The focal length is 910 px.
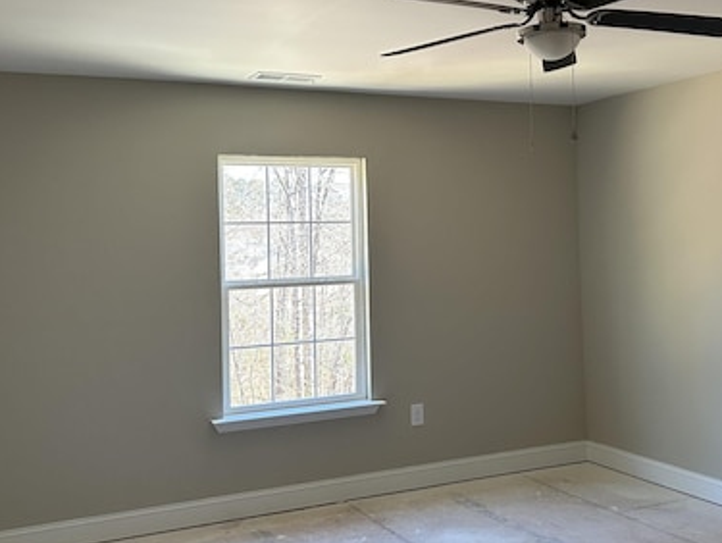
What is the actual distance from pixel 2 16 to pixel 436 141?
2600mm

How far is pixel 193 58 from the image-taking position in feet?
13.4

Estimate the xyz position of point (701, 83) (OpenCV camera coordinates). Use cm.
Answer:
(180, -99, 463)

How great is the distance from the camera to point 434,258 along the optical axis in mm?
5273

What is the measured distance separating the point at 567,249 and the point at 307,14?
291 centimetres

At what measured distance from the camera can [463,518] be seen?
460cm

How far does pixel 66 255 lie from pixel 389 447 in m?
2.03

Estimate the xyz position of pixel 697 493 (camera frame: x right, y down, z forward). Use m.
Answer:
(1.82, 1.20, 4.79)

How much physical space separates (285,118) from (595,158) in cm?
194

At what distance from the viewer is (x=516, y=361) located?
5.48 m

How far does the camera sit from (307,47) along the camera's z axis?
3836mm

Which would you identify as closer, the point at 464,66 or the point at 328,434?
the point at 464,66

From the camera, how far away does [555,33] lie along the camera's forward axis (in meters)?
2.68

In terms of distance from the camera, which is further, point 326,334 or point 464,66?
point 326,334

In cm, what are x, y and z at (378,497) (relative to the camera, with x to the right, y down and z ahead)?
(10, 125, 506)

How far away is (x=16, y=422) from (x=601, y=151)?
354 centimetres

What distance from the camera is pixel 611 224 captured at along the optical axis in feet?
17.7

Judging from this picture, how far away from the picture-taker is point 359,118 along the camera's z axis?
5084 millimetres

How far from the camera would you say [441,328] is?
5299mm

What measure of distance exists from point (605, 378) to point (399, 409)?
133 cm

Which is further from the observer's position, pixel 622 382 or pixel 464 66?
pixel 622 382
